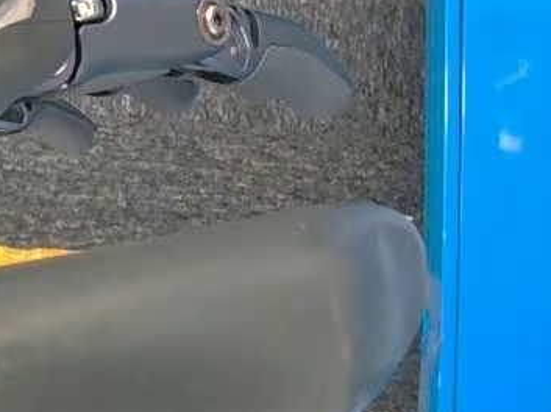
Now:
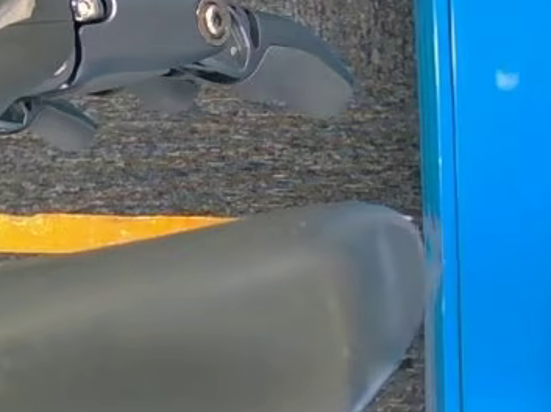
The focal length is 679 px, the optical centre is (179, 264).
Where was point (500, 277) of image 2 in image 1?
[497, 354]
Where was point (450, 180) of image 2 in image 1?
[452, 254]
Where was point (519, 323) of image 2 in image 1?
[513, 402]
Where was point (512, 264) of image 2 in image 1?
[510, 342]
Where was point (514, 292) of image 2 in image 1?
[510, 371]
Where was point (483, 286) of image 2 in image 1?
[479, 363]
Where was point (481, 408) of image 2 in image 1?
out of view
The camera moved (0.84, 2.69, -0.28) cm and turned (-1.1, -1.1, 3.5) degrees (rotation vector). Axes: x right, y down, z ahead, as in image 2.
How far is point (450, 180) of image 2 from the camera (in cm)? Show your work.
Match in image 1: (452, 254)
Lens distortion: small
Corrected for the turn = (452, 254) rotated by (1.1, 1.1, -3.5) degrees = (466, 224)
Shift in y = 224 - 180 = 44 px
Pixels from centre = 224 - 264 = -40 px
Depth = (focal length * move down - pixels from centre * move ahead) / shift = (679 * 2.69 - (-40) * (-0.28)) / 44 = (1826.51 - 11.2) / 44 = 1815.31 / 44 = 41.3 cm
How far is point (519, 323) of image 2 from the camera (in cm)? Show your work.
Match in image 1: (513, 402)
Lens distortion: small
Corrected for the turn = (513, 402) rotated by (1.1, 1.1, -3.5) degrees = (536, 369)
Shift in y = 369 - 323 = 46 px
Pixels from centre = 369 - 264 = 105 px
Depth = (focal length * move down - pixels from centre * move ahead) / shift = (679 * 2.69 - 105 * (-0.28)) / 46 = (1826.51 - (-29.4)) / 46 = 1855.91 / 46 = 40.3 cm
